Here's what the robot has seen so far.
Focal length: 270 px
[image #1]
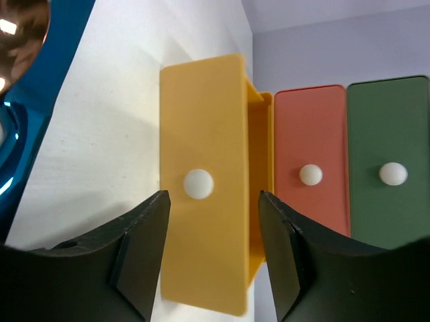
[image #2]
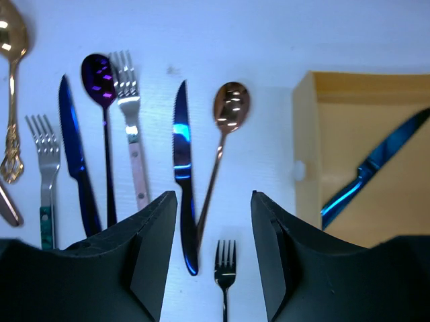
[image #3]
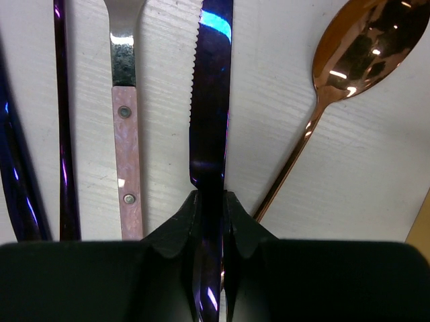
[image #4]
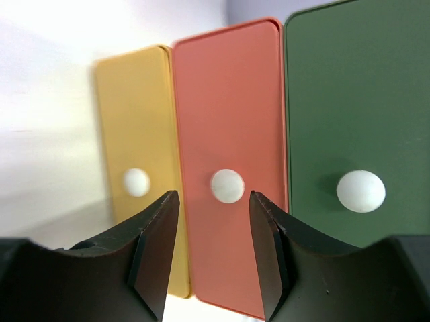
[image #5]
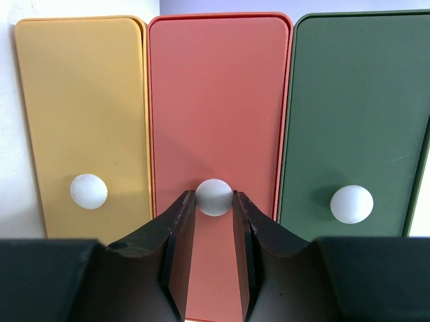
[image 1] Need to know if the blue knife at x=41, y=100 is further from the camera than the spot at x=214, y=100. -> Nope.
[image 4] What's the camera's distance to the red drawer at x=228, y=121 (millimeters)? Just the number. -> 158
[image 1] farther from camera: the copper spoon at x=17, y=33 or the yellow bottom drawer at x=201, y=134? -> yellow bottom drawer
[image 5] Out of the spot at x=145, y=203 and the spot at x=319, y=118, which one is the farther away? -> spot at x=145, y=203
